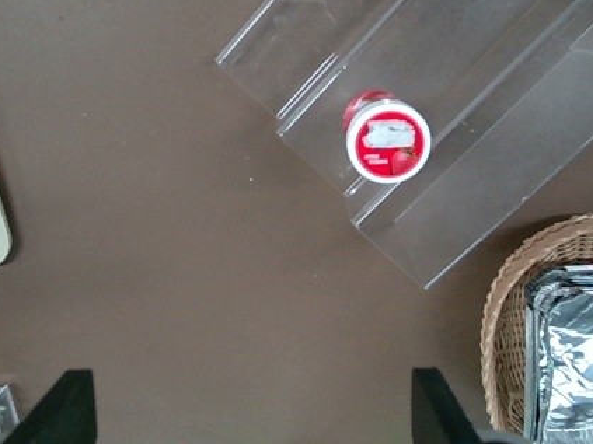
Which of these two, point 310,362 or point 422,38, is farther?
point 310,362

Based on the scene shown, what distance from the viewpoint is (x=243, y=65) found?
50.1 centimetres

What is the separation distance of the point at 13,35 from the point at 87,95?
0.087 metres

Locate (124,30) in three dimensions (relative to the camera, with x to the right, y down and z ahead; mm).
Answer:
(-161, -180, 491)

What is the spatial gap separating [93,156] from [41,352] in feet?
0.808

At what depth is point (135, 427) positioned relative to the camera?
65.4cm

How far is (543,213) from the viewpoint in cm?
54.7

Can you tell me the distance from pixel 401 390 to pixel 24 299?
433mm

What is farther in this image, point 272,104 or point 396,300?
point 396,300

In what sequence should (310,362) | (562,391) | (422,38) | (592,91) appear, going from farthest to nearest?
(310,362)
(562,391)
(422,38)
(592,91)

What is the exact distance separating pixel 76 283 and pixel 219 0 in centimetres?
33.5

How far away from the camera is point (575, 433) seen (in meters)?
0.567

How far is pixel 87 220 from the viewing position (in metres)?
0.561

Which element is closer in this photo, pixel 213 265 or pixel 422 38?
pixel 422 38

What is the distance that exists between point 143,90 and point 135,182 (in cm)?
9.5

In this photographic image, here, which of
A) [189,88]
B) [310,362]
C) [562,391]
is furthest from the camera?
[310,362]

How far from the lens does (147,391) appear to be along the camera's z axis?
0.635 m

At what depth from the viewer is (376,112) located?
13.57 inches

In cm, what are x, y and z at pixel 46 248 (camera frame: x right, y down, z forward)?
(-26.6, 2.8, 57.3)

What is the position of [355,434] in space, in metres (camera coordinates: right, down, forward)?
(0.069, 0.249, 0.650)

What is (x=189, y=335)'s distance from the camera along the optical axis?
60.7cm

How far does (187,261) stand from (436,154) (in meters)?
0.303

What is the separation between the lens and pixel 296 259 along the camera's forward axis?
1.876ft
